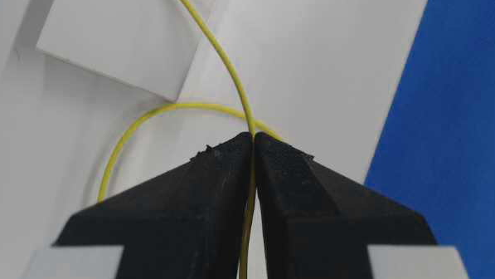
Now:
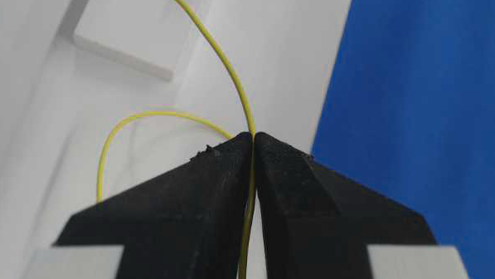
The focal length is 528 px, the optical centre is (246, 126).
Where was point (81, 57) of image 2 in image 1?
[52, 69]
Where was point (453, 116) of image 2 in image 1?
out of view
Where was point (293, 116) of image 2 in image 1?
[339, 143]
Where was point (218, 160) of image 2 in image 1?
on the gripper
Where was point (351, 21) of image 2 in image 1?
[433, 0]
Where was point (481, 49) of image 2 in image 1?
out of view
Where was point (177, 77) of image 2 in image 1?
[184, 94]
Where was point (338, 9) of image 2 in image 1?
out of view
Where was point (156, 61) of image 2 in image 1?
[151, 86]
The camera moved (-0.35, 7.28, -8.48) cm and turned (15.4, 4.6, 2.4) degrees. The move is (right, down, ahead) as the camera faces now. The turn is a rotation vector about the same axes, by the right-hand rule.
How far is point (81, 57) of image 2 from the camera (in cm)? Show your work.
Same point in image 1: (52, 69)
Lens distortion: small
With the camera's turn undone = (52, 69) rotated by (-15.4, -4.6, -2.4) degrees = (1, 222)
Shift in y = 222 − 57 = 165 px
Pixels from centre = 222 − 126 = 96 px
Depth = (focal length × move down − pixels from centre × move ahead) ÷ shift = (528 × 7.28 − 96 × (-8.48)) ÷ 165 = (3843.84 − (-814.08)) ÷ 165 = 4657.92 ÷ 165 = 28.2 cm
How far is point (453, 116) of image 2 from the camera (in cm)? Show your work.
Same point in image 1: out of view, so can't triangulate
Depth ≈ 33.4 cm
